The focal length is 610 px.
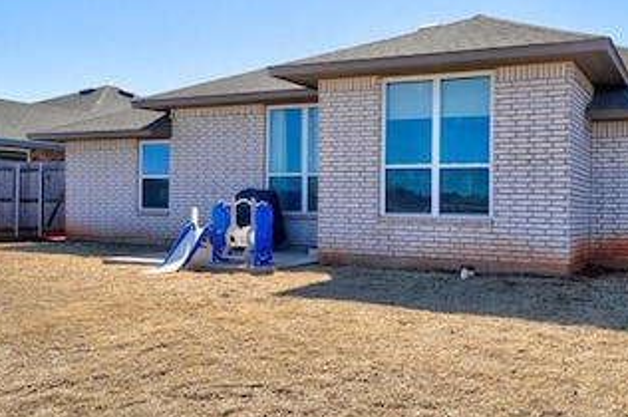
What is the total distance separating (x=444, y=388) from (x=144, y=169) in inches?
457

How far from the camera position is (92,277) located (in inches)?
375

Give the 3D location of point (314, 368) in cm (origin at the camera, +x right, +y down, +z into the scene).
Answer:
(4, 109, 447)

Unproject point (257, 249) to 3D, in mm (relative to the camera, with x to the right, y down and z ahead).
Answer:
(-794, 581, 9743)

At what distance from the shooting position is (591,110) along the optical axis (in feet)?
28.7

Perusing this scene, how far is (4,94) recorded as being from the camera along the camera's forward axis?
1056 inches

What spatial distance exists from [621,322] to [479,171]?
3412 mm

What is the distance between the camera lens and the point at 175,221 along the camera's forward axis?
13.8m

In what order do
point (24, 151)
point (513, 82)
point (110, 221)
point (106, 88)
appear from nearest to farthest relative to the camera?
point (513, 82) → point (110, 221) → point (24, 151) → point (106, 88)

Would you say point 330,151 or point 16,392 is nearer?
point 16,392

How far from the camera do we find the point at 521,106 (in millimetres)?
7873

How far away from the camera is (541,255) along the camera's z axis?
796cm

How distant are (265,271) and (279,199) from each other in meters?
3.07

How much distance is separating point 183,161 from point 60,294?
5774mm

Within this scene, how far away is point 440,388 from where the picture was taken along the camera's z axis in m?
3.89

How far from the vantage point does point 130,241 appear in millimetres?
14680

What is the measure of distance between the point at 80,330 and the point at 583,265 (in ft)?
21.9

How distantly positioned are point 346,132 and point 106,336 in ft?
15.7

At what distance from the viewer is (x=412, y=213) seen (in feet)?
29.4

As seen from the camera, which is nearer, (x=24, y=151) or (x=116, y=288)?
(x=116, y=288)

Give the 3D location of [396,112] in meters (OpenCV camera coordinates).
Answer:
(1.25, -1.46, 8.97)

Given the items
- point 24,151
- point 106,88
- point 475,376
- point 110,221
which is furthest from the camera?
point 106,88

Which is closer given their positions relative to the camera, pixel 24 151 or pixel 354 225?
pixel 354 225
